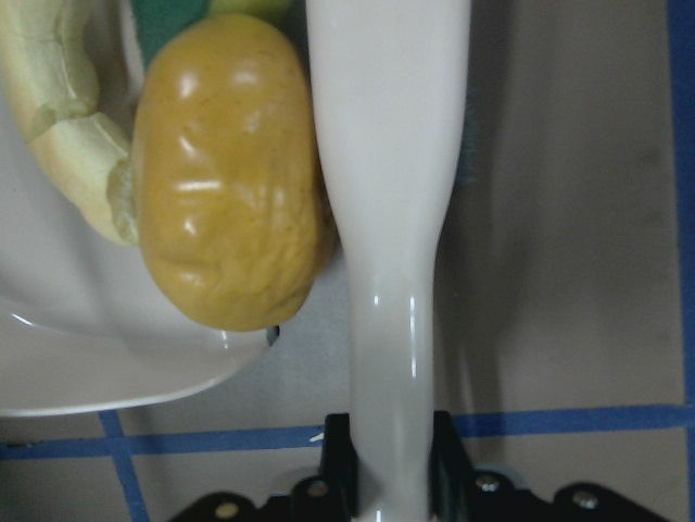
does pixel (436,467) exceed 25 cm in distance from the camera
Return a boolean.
False

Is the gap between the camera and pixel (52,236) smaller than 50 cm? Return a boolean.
True

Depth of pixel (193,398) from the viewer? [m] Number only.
0.218

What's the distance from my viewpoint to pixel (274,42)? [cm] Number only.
12.9

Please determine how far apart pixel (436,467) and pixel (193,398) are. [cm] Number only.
12.0

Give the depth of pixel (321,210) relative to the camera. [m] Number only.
0.138

